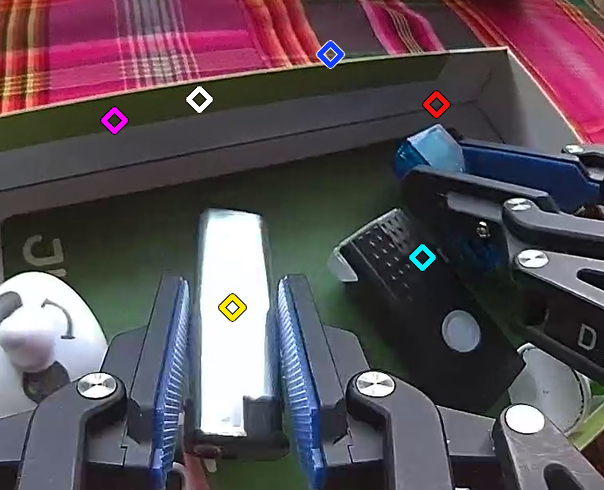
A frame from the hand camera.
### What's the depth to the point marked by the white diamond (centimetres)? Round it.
It's about 15 centimetres away.

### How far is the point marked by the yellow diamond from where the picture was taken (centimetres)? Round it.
Approximately 12 centimetres.

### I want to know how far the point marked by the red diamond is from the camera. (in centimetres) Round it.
21 centimetres.

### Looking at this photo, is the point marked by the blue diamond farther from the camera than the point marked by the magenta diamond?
yes

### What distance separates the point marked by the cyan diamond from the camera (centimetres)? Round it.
The depth is 15 centimetres.

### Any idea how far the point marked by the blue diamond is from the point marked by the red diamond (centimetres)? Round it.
I'd say 6 centimetres.

